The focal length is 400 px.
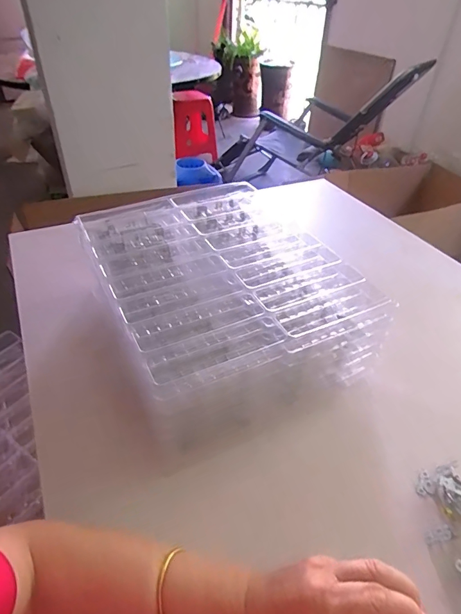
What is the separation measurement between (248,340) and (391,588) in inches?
11.26

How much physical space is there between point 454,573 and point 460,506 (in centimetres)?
7.1

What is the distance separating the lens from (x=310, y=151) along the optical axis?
8.656ft

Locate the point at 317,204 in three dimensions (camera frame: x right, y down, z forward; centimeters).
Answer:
(23.8, -28.2, 108.1)

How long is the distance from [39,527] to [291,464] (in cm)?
31.6

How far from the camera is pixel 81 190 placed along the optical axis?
2.209 metres

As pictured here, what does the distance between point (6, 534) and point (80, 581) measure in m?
0.082

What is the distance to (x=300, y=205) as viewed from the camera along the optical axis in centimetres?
112.1

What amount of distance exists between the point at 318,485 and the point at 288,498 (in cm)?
4.3

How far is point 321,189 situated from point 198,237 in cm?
59.9

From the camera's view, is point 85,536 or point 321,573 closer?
point 321,573

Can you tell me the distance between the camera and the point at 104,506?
0.534m

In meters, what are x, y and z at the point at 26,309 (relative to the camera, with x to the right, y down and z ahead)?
(-0.411, 0.006, 0.795)

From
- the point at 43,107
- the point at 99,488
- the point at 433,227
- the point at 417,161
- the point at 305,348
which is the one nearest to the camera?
the point at 305,348

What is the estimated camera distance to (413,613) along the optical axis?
11.78 inches

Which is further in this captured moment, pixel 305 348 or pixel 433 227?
pixel 433 227

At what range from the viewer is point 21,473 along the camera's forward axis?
715 millimetres

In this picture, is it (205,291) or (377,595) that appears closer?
(377,595)

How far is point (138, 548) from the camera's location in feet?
1.232

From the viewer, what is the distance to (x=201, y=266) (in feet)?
1.975

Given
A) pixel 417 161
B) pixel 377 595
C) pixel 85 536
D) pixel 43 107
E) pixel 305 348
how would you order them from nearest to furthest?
pixel 377 595
pixel 85 536
pixel 305 348
pixel 43 107
pixel 417 161

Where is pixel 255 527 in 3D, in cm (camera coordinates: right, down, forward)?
(3.2, 29.1, 52.0)

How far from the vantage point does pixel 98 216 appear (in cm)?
69.4
